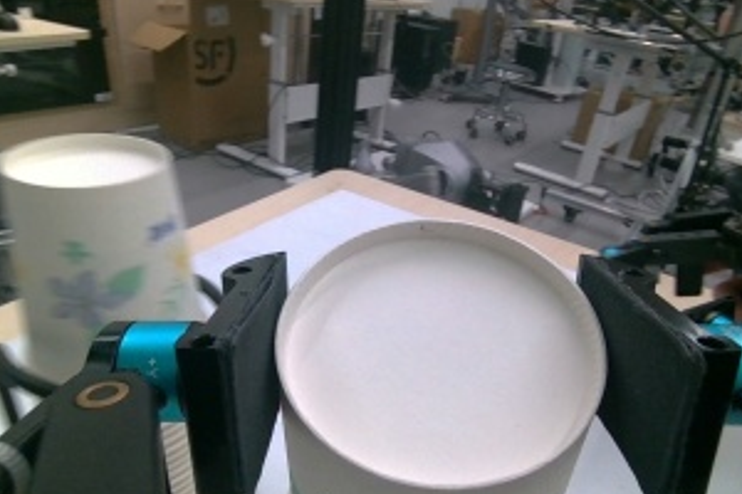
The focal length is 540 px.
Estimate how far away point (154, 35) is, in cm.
238.1
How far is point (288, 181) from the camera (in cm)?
247.2
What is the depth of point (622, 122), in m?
3.08
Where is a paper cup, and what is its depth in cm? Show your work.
Pixel: (441, 401)
Opposite edges: (283, 402), (597, 402)
Size in pixels = 597 − 283 = 314 px
Physical size ≈ 4.8 cm
Distance = focal length × physical size / size in pixels = 540 × 4.8 / 314 = 8.3 cm
